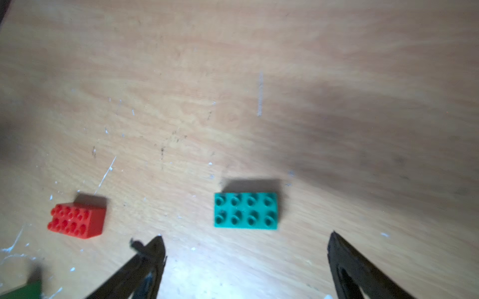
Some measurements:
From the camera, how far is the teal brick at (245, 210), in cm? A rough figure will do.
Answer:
16 centimeters
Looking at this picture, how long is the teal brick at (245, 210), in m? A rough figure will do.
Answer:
0.06 meters
